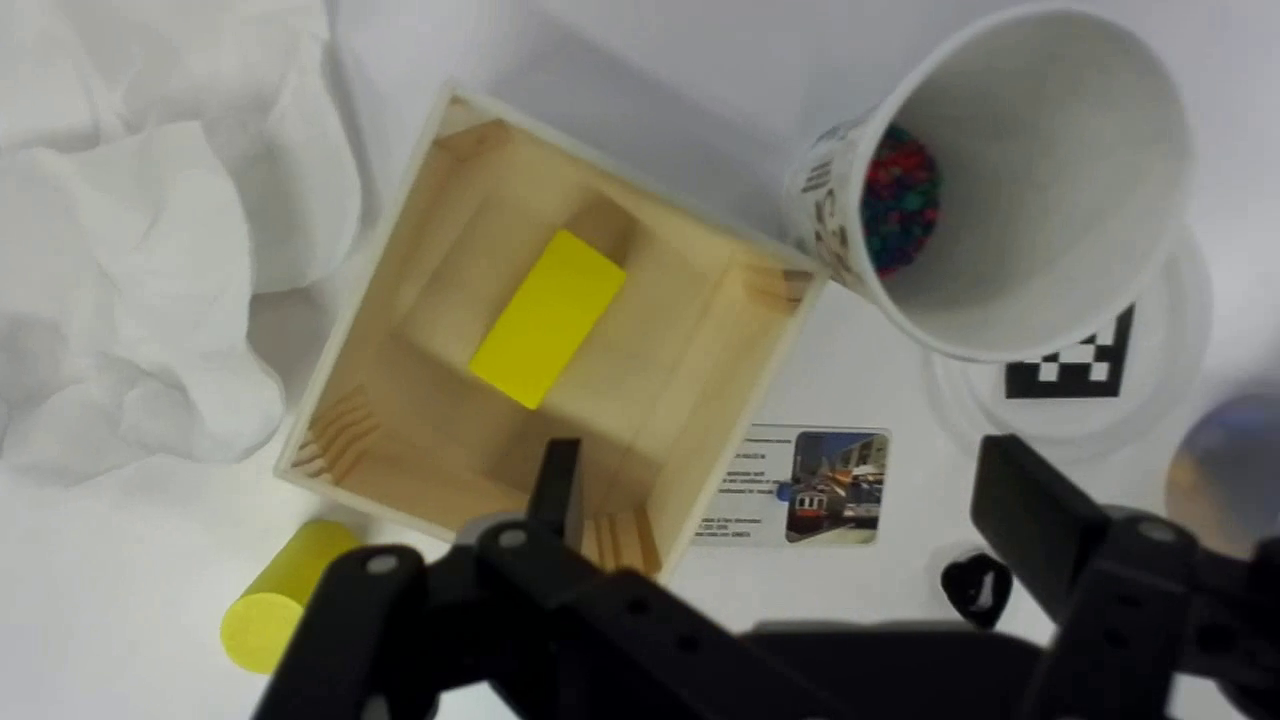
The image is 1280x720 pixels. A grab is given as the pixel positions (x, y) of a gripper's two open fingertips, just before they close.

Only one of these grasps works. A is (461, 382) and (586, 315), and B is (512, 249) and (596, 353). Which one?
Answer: B

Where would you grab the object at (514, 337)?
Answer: [[490, 276], [603, 351]]

